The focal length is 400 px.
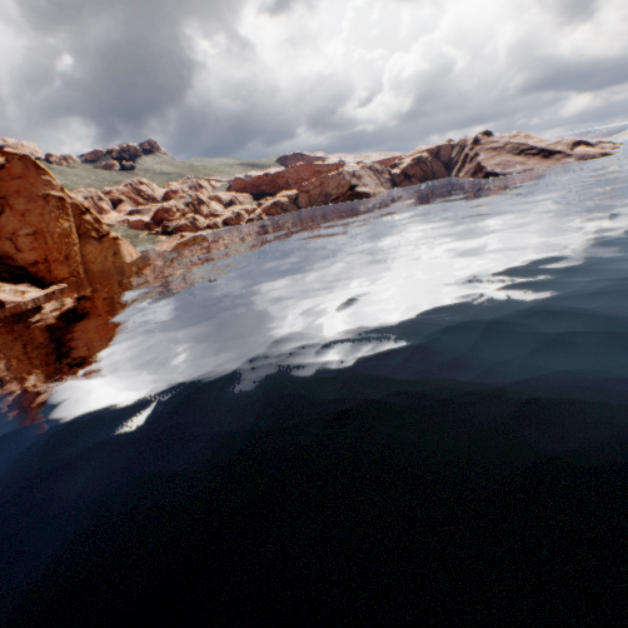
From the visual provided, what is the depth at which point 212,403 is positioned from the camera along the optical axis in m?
16.9

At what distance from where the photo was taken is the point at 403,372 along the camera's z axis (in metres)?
17.1

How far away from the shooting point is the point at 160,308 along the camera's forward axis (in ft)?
111

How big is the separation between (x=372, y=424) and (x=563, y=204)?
1837 inches

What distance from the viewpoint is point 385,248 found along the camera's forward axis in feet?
139

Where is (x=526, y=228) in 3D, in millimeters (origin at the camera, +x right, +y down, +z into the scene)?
(19806, -7921, 40352)

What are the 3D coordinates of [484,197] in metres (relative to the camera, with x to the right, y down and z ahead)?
(26.74, -18.28, 67.58)

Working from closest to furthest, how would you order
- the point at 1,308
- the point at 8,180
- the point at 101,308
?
the point at 101,308
the point at 1,308
the point at 8,180

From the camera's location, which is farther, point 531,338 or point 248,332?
point 248,332

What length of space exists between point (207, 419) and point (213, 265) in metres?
36.7

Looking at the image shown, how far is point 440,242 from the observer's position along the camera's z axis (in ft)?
134

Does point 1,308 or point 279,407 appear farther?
point 1,308

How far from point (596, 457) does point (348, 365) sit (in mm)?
9449

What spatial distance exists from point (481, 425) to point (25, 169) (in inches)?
2697

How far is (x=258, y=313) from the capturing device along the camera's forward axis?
28.2 meters

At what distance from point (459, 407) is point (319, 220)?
216 ft

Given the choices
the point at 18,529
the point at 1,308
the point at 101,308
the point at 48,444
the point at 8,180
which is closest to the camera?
the point at 18,529

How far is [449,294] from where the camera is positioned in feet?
84.1

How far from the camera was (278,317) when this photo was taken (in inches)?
1050

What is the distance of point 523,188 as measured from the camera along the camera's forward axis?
69789 mm

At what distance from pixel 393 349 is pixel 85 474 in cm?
1386

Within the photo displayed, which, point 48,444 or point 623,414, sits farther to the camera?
point 48,444

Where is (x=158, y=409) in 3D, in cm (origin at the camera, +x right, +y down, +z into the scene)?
(-692, 425, 1695)
